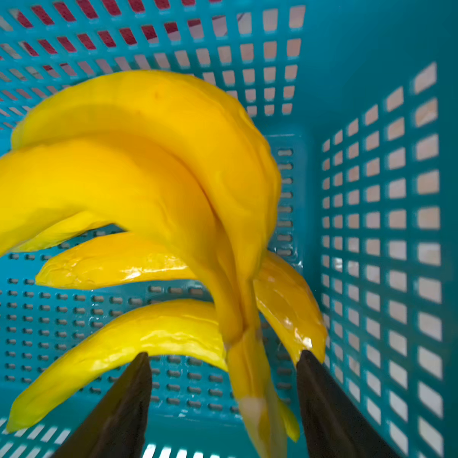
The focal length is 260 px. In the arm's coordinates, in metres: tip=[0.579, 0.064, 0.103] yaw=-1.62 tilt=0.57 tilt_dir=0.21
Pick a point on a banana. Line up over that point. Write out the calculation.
Banana: at (174, 326)
Where the gripper would land: (226, 356)
Offset right in the picture ≈ -0.041 m
Offset up in the picture ≈ -0.007 m, ignoring height (the point only appears above the landing spot because of the viewpoint)
Picture right, in the arm's axes = (cos(yaw), sin(yaw)) = (cos(-1.62), sin(-1.62)) = (-0.049, -0.999)
Picture up, in the arm's axes = (-sin(yaw), cos(yaw)) = (0.999, -0.049)
Move = offset right × picture right + offset up × picture up = -0.041 × (-0.049, -0.999) + (-0.007) × (0.999, -0.049) = (-0.005, 0.041) m
Goal = tip + move = (0.579, 0.064) + (-0.005, 0.041) = (0.574, 0.105) m
Distance to move = √((-0.005)² + 0.041²) = 0.041 m
Already lined up (within 0.02 m)? 0.041 ≥ 0.02, so no
